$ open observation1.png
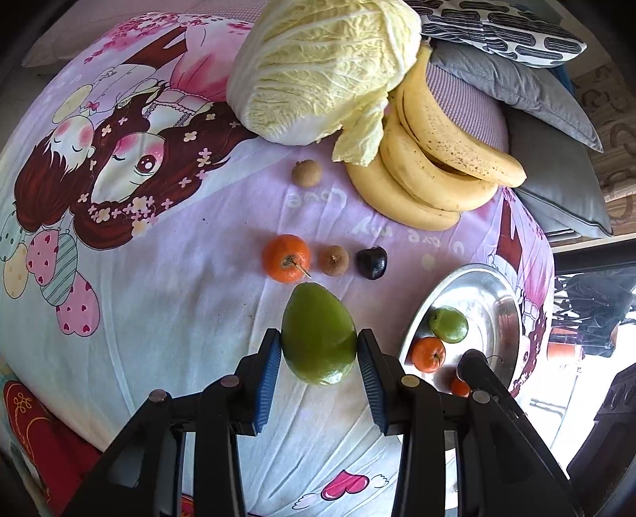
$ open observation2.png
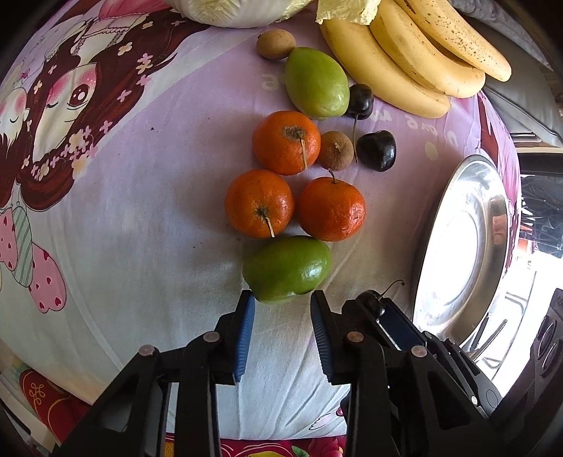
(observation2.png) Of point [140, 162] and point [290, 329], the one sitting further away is point [290, 329].
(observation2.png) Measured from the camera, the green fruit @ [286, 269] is 11.5 cm away.
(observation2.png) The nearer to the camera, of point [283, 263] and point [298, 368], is point [283, 263].
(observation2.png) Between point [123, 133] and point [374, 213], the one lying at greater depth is point [374, 213].
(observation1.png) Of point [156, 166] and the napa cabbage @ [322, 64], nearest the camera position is the napa cabbage @ [322, 64].
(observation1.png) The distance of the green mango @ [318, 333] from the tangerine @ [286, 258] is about 8.0 cm.
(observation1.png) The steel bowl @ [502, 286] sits 24.9 cm from the camera.
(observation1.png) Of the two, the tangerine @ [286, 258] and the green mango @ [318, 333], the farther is the tangerine.
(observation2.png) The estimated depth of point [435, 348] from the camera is 10.3 cm.
